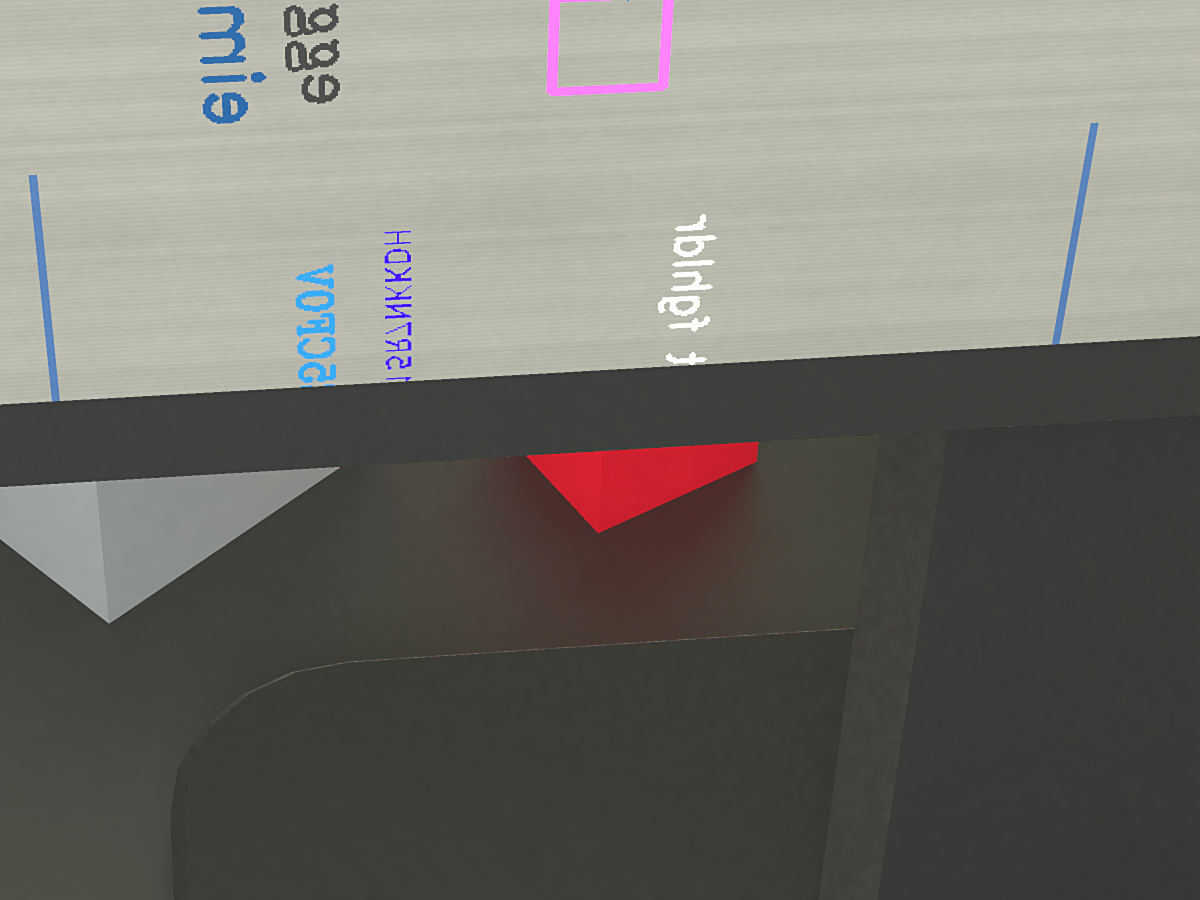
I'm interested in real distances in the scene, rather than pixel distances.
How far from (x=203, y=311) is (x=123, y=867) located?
0.17 metres

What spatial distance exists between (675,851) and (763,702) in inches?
1.17

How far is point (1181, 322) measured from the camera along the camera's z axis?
1.040 ft

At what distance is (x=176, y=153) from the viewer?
28.8 centimetres

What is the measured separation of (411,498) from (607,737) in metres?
0.06

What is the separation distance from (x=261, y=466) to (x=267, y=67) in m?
0.05

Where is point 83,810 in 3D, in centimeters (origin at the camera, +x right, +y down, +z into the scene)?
(-7.1, 4.9, 45.6)

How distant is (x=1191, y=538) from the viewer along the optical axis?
1.158 ft

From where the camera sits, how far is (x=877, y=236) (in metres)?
0.30

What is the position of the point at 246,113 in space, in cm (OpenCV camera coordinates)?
(-3.0, -2.9, 28.6)

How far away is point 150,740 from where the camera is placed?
0.47m

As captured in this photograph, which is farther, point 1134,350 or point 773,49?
point 1134,350

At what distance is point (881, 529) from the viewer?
0.37 metres

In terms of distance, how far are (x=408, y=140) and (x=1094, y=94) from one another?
0.06 meters

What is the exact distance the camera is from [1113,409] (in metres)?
0.33

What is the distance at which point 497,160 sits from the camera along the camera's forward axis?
0.29 m

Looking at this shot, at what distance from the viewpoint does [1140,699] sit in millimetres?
370

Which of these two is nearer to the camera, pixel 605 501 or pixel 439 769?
pixel 439 769

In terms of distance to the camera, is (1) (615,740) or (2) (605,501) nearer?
(1) (615,740)

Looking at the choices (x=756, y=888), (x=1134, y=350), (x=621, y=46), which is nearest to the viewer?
(x=621, y=46)

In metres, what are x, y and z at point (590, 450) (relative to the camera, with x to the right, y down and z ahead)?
(-0.001, 0.000, 0.320)

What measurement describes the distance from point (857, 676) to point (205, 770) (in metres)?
0.10

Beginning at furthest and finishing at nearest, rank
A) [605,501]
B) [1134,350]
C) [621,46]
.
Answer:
[605,501]
[1134,350]
[621,46]
